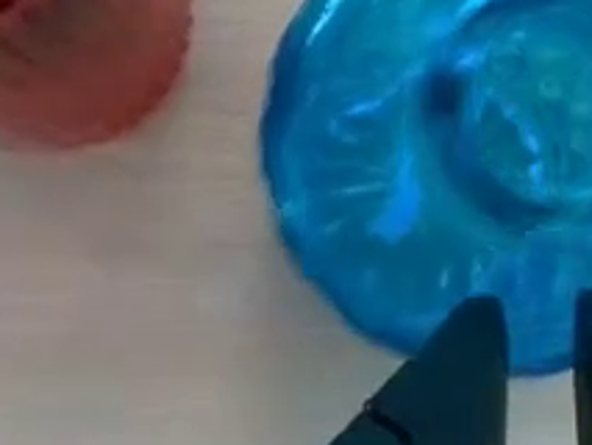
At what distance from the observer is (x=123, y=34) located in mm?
151

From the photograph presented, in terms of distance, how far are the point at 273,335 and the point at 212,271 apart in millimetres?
19

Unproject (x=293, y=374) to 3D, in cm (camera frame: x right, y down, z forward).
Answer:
(0.0, 3.2, 19.5)

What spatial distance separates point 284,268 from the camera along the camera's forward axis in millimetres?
197

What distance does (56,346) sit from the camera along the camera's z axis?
0.647ft

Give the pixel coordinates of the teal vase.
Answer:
(496, 129)

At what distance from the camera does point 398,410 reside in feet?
0.243

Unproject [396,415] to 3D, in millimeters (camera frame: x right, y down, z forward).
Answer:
(8, 15, 73)

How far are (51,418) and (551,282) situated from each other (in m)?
0.122

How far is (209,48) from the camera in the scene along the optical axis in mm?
199

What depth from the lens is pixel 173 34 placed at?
18.2 centimetres

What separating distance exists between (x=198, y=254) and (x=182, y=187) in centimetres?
1.5

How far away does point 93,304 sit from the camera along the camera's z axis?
0.197 metres

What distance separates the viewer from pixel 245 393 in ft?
0.641

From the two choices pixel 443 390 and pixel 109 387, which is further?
pixel 109 387
